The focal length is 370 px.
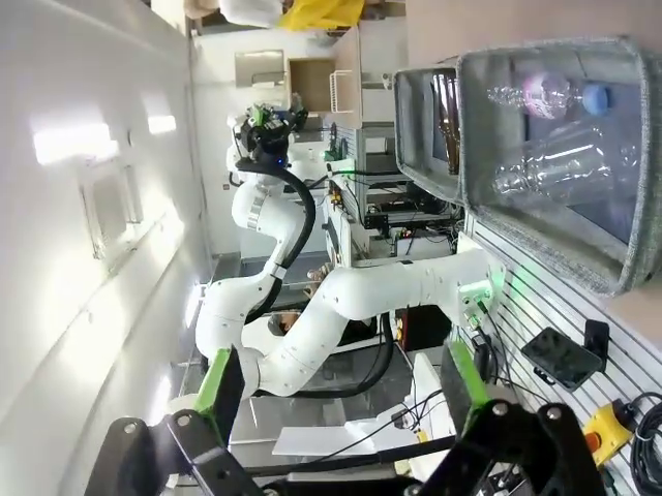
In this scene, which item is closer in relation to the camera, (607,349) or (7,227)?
(607,349)

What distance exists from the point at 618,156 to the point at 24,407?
225.3 cm

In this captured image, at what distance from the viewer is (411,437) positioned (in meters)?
1.066

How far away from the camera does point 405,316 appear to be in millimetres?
2178

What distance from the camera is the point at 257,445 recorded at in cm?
314.5

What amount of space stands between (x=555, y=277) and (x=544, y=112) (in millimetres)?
344

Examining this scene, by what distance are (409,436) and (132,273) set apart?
2580 mm

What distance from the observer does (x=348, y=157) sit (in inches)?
85.98

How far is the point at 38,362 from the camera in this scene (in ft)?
4.917

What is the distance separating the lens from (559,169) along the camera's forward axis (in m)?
0.392

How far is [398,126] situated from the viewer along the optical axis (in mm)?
755

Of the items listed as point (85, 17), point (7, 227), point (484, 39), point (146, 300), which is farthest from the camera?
point (146, 300)

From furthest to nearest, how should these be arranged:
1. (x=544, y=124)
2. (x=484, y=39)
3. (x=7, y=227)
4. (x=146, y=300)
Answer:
(x=146, y=300) → (x=7, y=227) → (x=484, y=39) → (x=544, y=124)

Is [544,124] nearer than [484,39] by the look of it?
Yes

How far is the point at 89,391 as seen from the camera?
1.899m

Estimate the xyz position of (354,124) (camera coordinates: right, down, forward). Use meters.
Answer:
(0.127, -0.746, 2.039)

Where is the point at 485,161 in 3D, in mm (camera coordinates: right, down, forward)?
(213, -130, 479)

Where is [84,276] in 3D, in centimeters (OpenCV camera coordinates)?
(-161.2, 13.4, 207.1)

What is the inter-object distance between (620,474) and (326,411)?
3.345 meters

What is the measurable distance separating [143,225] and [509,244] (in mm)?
3108

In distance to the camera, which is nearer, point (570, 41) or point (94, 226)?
point (570, 41)

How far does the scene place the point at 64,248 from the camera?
187.7cm

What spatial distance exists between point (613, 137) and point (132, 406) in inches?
120.32
